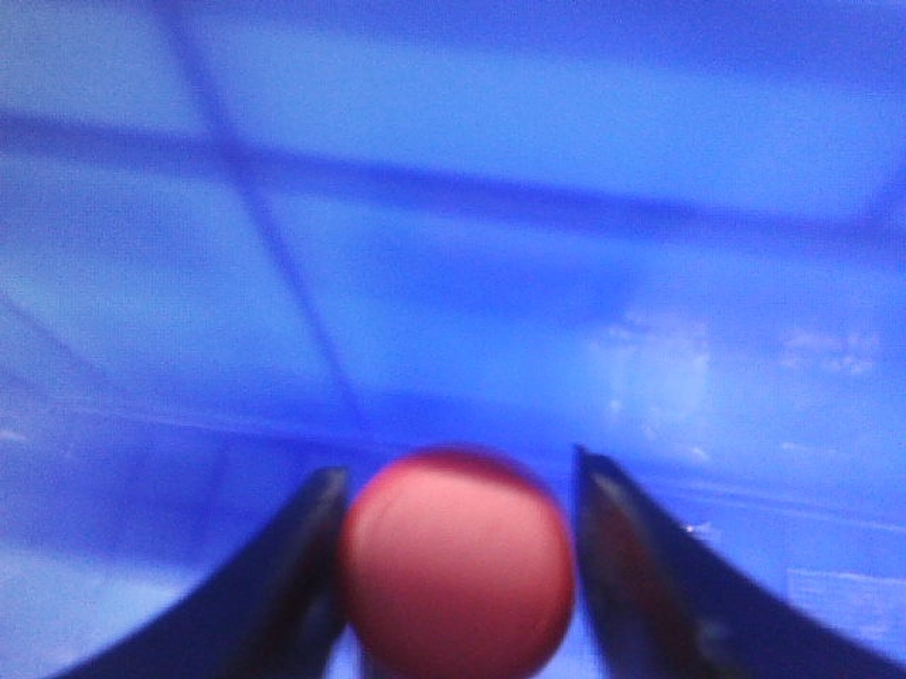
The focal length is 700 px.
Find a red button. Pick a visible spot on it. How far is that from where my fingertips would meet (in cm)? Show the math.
Where the fingertips would meet: pixel (466, 514), depth: about 11.7 cm
Red button: pixel (457, 552), depth: about 10.4 cm
Ahead = object depth - fingertip depth = 10.4 - 11.7 = -1.3 cm
Right of the fingertips: about -0.2 cm
Down from the fingertips: about 0.2 cm
Total distance = sqrt(ahead^2 + right^2 + down^2) = sqrt((-1.3)^2 + (-0.2)^2 + 0.2^2) = 1.3 cm
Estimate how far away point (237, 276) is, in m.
0.12
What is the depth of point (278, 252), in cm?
10.9
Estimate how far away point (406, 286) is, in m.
0.11
